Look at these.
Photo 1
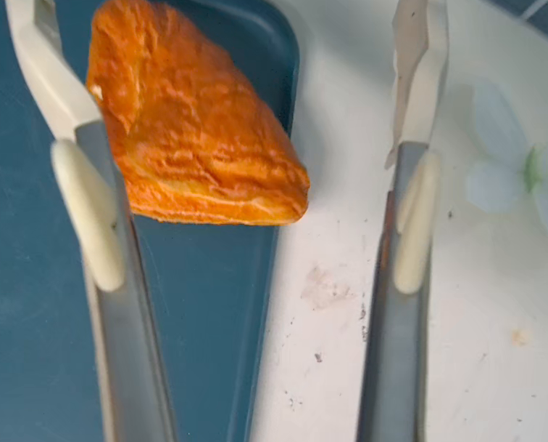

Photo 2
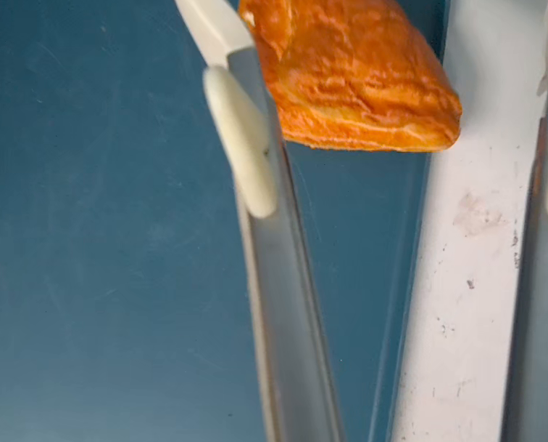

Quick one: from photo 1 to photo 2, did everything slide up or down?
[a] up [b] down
a
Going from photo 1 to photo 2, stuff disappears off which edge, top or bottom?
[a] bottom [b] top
b
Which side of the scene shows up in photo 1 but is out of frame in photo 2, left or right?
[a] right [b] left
a
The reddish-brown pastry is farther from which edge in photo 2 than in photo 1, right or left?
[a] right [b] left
b
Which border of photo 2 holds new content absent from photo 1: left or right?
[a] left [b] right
a
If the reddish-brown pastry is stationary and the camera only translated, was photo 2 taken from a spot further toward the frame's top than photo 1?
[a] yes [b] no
b
